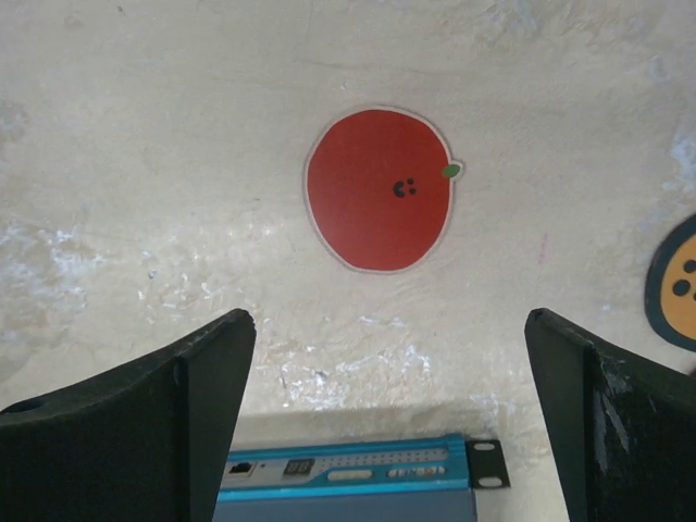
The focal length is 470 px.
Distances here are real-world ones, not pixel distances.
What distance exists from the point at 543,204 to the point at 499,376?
10.1 cm

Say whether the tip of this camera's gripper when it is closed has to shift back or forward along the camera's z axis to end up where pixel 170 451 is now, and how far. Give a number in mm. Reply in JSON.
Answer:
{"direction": "back", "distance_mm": 51}

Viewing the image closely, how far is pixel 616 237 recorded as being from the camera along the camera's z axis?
23.8cm

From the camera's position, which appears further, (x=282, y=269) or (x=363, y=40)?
(x=282, y=269)

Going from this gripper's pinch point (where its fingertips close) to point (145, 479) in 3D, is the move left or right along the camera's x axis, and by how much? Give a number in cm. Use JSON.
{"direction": "left", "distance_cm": 5.0}

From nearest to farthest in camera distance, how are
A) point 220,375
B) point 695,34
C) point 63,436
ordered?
point 63,436 < point 220,375 < point 695,34

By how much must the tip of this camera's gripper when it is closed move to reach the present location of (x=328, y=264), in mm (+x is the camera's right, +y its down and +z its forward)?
(-23, -16, 118)

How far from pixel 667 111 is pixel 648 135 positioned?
14mm

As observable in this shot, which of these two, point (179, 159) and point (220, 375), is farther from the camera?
point (179, 159)

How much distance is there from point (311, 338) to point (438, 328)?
74mm

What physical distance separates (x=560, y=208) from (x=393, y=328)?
11.3 cm

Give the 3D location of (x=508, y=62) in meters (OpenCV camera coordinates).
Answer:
(0.080, -0.099, 0.230)

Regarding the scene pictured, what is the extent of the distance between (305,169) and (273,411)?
14.7 centimetres

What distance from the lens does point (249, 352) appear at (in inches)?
5.89

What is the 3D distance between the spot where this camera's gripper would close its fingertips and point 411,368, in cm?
13.3

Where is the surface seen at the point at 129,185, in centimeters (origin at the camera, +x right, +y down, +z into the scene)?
(-12.1, -4.2, 27.7)

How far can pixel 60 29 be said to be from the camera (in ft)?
0.869

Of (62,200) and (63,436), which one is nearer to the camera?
(63,436)

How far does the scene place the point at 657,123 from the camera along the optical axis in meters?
0.224

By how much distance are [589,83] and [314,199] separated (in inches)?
6.03

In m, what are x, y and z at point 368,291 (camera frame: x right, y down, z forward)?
(0.012, 0.018, 0.267)

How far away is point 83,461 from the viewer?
0.235 ft

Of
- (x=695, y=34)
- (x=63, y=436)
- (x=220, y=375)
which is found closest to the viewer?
(x=63, y=436)

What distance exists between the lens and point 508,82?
0.761 feet

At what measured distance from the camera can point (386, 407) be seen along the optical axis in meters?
0.280

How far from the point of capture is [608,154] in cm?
23.0

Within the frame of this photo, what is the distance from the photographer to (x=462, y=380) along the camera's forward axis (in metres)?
0.269
